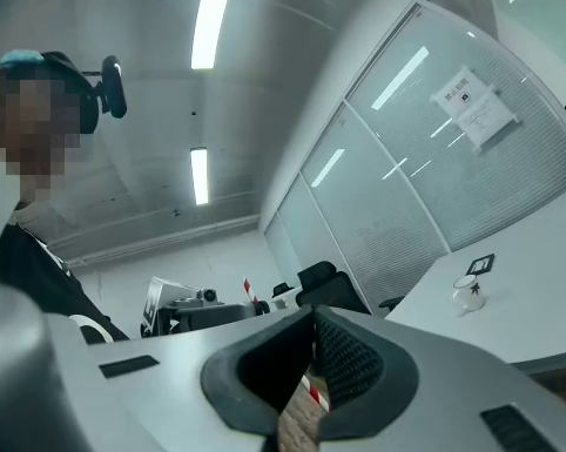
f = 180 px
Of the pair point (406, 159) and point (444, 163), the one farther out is point (406, 159).
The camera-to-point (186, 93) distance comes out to 2.0 metres.
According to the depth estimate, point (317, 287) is 1.4 metres from the camera.
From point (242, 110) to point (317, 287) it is 2.7 metres.
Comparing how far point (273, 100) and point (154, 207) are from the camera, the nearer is point (273, 100).
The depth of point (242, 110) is 2.5 metres.
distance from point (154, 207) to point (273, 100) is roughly 3.2 metres
